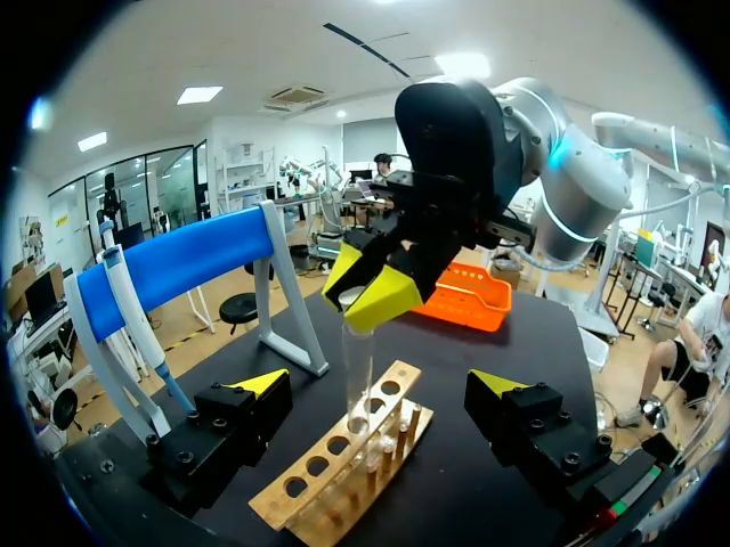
How far away does the rack at (343, 462) sit from the point where this was shot? A rough figure will do. Answer: 17cm
What's nearer the camera in this picture, the point at (227, 112) or the blue stand at (188, 260)? Answer: the blue stand at (188, 260)
Tell me the depth offset from the point at (528, 136) to the point at (331, 169). A rough figure will do. Answer: 291cm
camera to the point at (395, 347) distance pls
A rough figure will do. Answer: 44cm
Which of these two is further from the camera: the point at (276, 189), the point at (573, 376)? Answer: the point at (276, 189)
20cm — is the point at (438, 417) closer than that to the camera? Answer yes or no. Answer: no
